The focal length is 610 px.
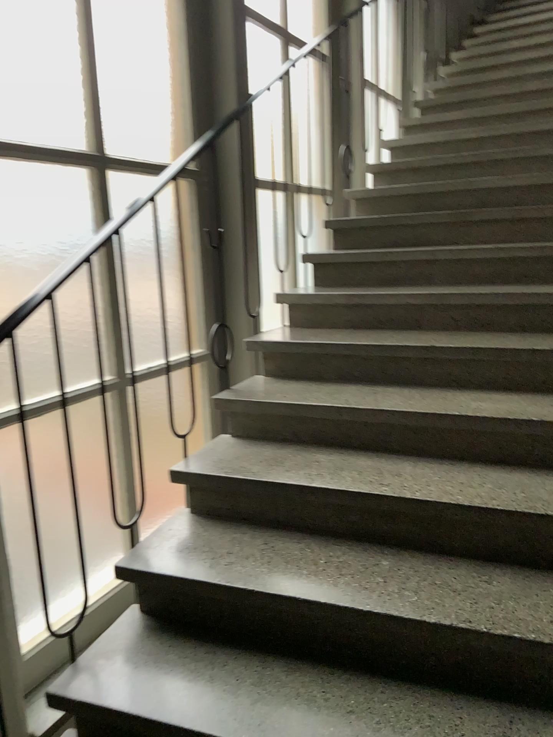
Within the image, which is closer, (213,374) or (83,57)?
(83,57)

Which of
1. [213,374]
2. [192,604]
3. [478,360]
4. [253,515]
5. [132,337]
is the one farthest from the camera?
[213,374]

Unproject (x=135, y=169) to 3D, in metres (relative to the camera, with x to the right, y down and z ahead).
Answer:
(-0.56, -0.77, 2.47)

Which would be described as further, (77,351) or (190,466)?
(77,351)

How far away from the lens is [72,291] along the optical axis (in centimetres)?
212

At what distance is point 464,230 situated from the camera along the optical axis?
2.95 m

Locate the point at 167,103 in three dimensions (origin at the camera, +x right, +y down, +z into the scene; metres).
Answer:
(-0.46, -1.09, 2.60)

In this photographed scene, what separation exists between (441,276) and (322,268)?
0.62m

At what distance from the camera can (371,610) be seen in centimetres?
145

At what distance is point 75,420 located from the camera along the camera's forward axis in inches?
92.7

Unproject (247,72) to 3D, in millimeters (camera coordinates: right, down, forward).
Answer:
(-135, -1415, 3010)

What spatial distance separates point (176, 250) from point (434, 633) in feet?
5.75

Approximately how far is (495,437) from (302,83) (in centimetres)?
264

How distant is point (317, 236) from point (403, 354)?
1348 mm

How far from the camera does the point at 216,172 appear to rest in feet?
9.42

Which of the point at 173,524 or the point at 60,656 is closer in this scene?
the point at 173,524

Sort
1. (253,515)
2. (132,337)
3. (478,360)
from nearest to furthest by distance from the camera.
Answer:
(253,515) < (478,360) < (132,337)

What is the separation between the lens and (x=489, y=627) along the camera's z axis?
4.49 feet

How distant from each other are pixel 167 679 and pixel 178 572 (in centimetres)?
26

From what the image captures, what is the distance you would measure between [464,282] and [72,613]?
81.0 inches

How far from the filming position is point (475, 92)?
14.6 ft

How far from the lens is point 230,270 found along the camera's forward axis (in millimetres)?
2998

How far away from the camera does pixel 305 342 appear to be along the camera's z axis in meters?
2.43
